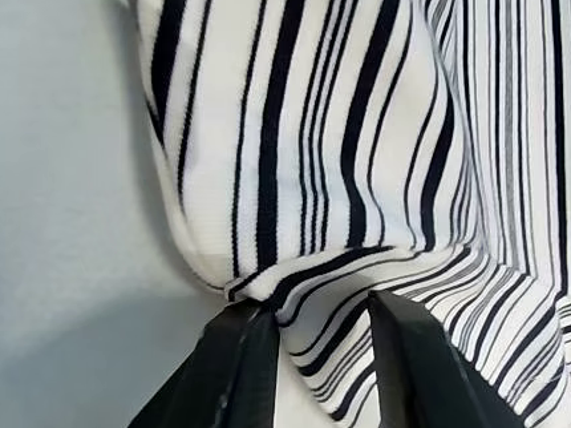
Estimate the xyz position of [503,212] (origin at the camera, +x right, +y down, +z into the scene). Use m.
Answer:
(0.086, -0.001, 0.153)

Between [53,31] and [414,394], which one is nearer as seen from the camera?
[414,394]

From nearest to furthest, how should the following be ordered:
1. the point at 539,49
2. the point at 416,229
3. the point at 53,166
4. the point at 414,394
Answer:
1. the point at 414,394
2. the point at 53,166
3. the point at 416,229
4. the point at 539,49

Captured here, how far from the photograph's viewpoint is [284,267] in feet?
0.304

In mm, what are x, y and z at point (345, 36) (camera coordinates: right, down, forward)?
(15, -43, 107)

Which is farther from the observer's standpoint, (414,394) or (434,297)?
(434,297)

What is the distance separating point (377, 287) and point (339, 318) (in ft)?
0.047

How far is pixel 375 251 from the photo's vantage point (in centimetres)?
10.4

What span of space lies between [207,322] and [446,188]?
0.282 ft

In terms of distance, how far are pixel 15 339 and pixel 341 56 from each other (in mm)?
94

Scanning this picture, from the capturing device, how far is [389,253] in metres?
0.106

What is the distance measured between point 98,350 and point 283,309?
1.51 inches

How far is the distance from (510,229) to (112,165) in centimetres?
14.0

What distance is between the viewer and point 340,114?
0.108 m

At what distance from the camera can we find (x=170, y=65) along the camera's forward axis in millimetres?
90

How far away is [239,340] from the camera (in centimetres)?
7.2

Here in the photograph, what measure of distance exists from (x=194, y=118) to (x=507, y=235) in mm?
124

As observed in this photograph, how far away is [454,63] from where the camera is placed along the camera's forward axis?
146 millimetres

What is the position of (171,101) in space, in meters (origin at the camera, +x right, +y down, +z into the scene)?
(-0.023, -0.022, 0.091)

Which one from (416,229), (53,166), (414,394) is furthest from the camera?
(416,229)

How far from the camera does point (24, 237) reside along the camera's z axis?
81mm

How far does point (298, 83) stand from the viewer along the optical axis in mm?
102
